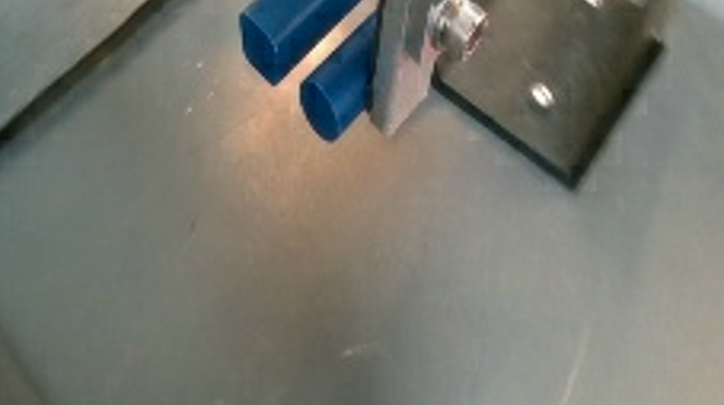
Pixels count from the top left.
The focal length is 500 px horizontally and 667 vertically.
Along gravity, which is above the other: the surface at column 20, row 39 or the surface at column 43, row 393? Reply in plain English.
The surface at column 20, row 39 is higher.
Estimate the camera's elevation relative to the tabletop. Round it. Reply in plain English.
The camera is at 20cm.
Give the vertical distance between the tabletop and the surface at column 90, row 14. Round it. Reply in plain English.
It's 2cm up.
